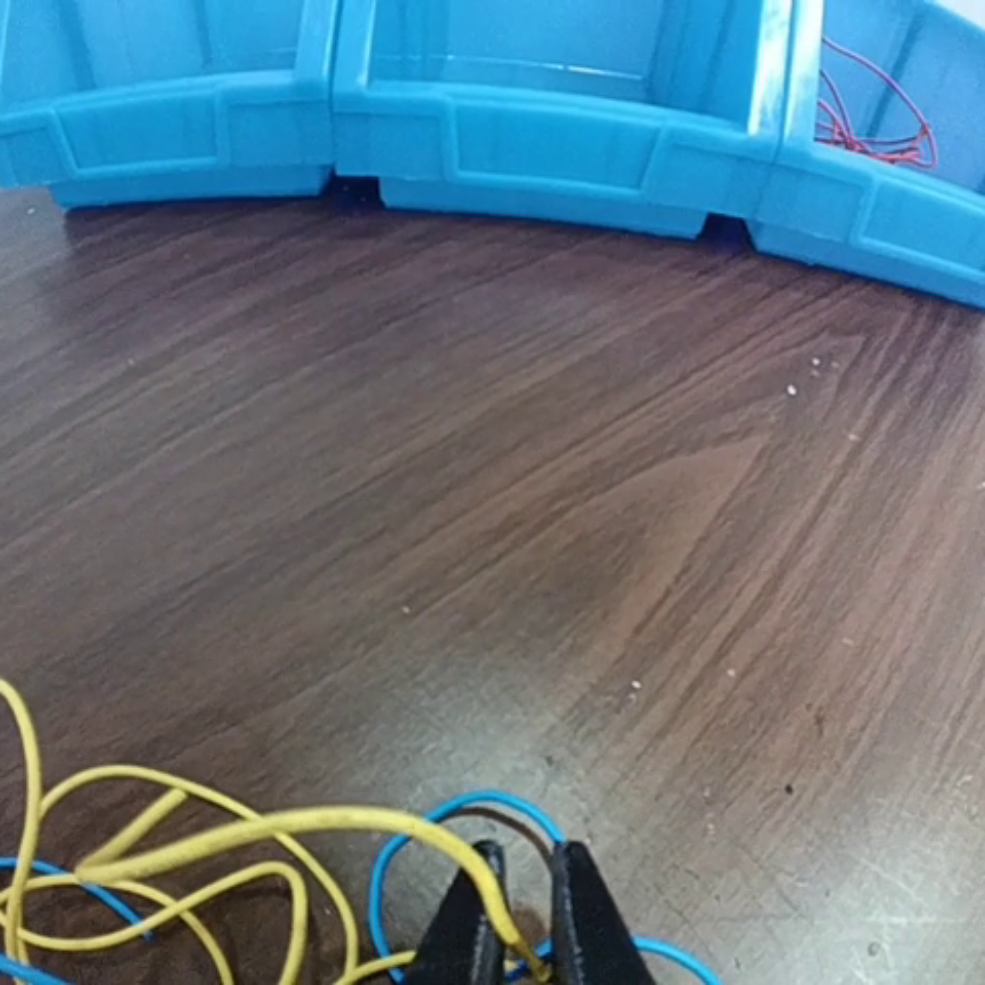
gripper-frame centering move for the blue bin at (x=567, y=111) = right by 1.2 centimetres, up by 12.4 centimetres
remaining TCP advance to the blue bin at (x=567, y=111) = 17.5 centimetres
